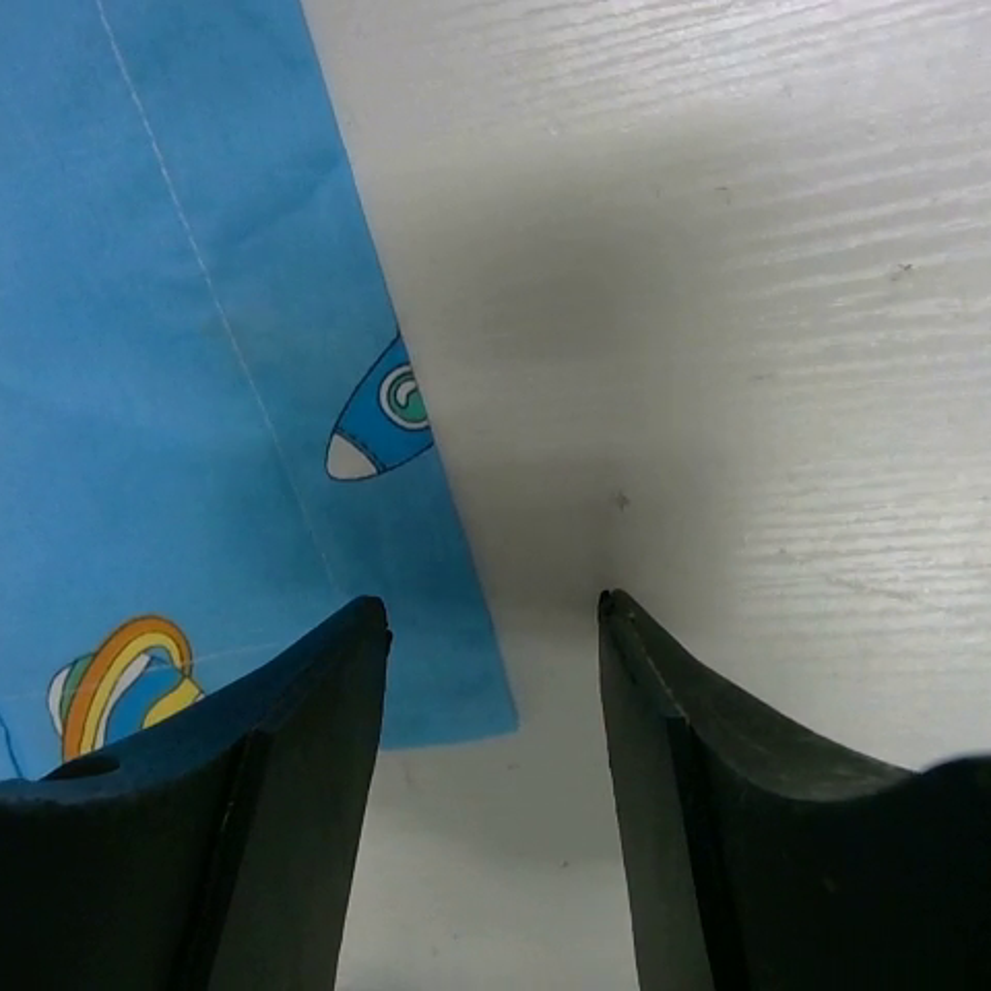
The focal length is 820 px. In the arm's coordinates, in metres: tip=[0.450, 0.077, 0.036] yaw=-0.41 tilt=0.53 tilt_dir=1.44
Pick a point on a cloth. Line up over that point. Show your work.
Cloth: pixel (147, 444)
Where the gripper would land: (496, 594)
Error right in the picture ≈ -0.065 m
Error up in the picture ≈ 0.029 m
Picture right, in the arm's axes = (cos(yaw), sin(yaw)) = (cos(-0.41), sin(-0.41)) = (0.917, -0.399)
Picture up, in the arm's axes = (-sin(yaw), cos(yaw)) = (0.399, 0.917)
Move = error right * picture right + error up * picture up = -0.065 * (0.917, -0.399) + 0.029 * (0.399, 0.917) = (-0.048, 0.053) m
Target = tip + move = (0.450, 0.077) + (-0.048, 0.053) = (0.402, 0.130) m
Length of the move = sqrt((-0.048)^2 + 0.053^2) = 0.072 m
Lined up before the move (within 0.02 m)? 0.072 >= 0.02, so no
